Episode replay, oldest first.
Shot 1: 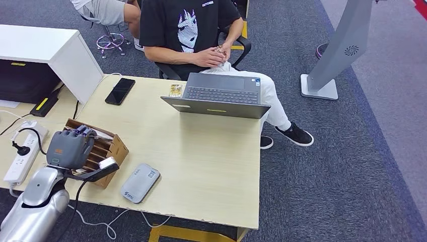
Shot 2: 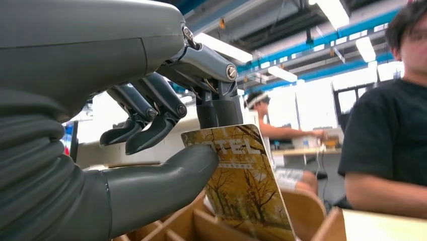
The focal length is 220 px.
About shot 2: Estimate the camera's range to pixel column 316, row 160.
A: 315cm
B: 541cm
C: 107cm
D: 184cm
D
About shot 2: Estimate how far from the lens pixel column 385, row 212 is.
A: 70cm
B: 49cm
B
